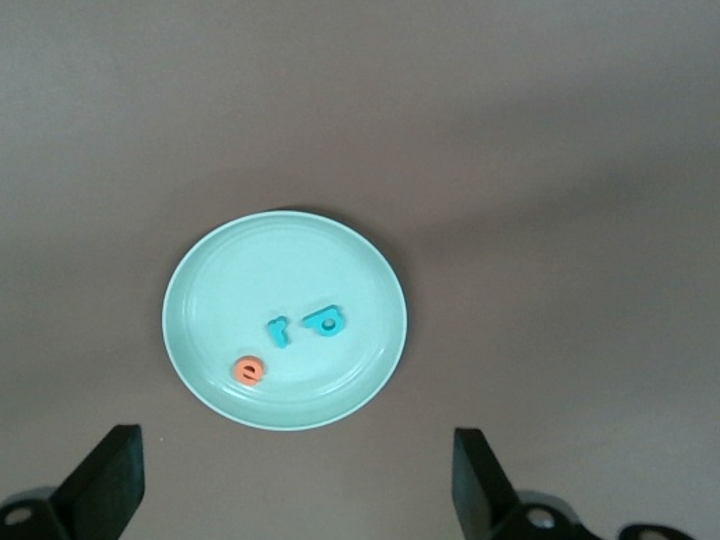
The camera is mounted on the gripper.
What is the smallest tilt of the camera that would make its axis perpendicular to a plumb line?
Roughly 69 degrees

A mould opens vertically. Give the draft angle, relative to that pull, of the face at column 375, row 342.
Roughly 68 degrees

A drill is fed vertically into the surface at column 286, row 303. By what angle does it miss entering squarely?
Roughly 0 degrees

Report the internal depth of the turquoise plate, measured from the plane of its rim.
Roughly 1.8 centimetres

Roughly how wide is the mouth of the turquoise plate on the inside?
Roughly 18.9 centimetres

